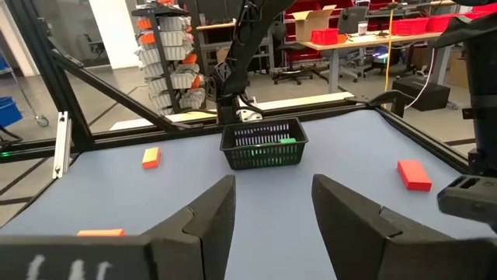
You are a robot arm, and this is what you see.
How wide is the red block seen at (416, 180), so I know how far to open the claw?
3.7 centimeters

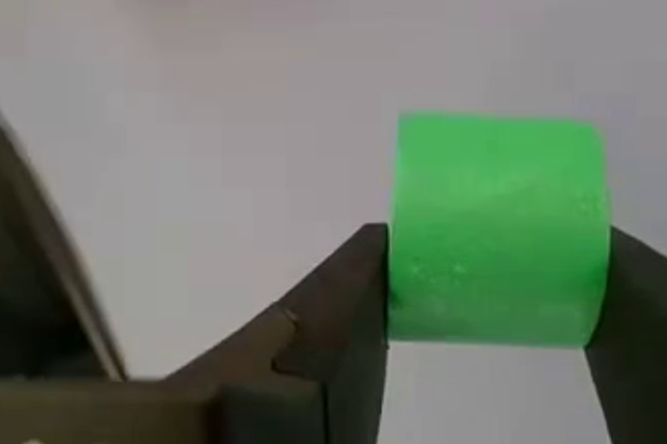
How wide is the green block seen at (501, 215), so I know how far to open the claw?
3.0 centimeters

